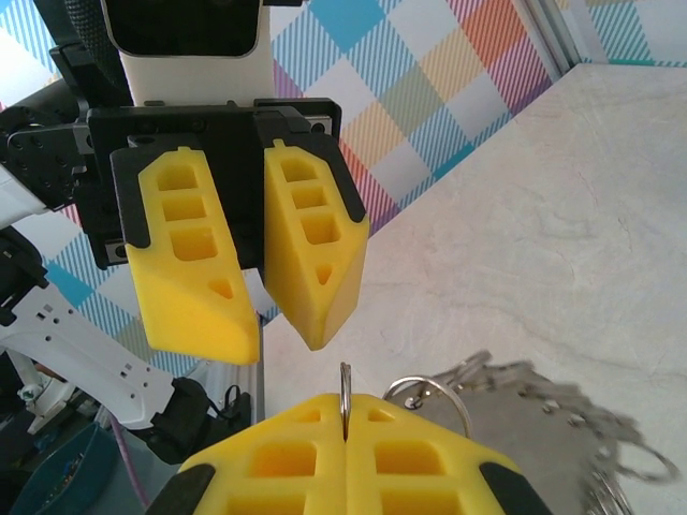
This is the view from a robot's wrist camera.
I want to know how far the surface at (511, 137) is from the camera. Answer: around 0.658 m
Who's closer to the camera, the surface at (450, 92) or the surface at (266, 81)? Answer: the surface at (266, 81)
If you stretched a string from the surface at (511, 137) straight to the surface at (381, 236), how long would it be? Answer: around 0.257 m
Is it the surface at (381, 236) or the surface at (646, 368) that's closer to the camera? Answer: the surface at (646, 368)
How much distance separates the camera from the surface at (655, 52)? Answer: around 0.555 m
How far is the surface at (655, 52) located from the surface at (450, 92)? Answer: around 0.284 m
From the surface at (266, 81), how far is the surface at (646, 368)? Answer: around 0.339 m
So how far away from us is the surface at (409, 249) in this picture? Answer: around 0.640 m
